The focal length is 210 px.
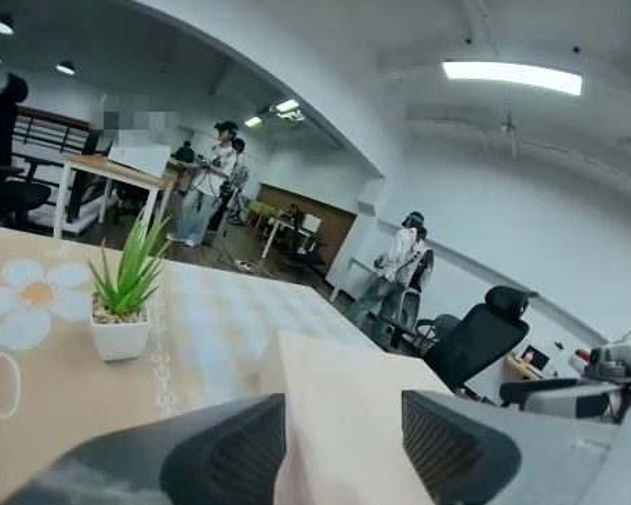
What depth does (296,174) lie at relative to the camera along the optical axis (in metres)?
5.340

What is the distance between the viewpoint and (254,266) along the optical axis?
9.762 ft

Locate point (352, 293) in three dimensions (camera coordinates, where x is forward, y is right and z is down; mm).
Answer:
(3295, 601, 656)

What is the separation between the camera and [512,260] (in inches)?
68.61

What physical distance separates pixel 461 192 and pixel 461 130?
2.966ft

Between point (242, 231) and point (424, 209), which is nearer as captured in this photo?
point (424, 209)

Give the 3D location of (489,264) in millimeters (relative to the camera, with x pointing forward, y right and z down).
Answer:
(1925, 1977, 63)

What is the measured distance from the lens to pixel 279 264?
3.624 m

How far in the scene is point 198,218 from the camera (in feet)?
8.754

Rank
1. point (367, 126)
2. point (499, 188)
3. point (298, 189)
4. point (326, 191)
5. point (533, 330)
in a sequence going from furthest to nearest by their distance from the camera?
point (298, 189) → point (326, 191) → point (367, 126) → point (499, 188) → point (533, 330)

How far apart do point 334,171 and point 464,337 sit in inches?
161.72

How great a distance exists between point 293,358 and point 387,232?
3189 mm

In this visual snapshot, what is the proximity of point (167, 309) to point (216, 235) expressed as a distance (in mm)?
3757

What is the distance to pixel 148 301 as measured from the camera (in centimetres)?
23.8

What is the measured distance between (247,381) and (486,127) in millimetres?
3240

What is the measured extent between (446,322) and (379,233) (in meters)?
1.899

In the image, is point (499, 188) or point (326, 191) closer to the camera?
point (499, 188)

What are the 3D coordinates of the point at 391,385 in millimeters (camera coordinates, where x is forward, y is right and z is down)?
(183, 79, 140)

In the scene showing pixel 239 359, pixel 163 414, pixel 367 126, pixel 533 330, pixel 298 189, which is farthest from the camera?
pixel 298 189

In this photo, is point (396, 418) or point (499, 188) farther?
point (499, 188)

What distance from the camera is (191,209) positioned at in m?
2.589

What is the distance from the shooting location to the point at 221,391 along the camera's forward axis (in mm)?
169

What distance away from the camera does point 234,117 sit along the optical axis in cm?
536.7
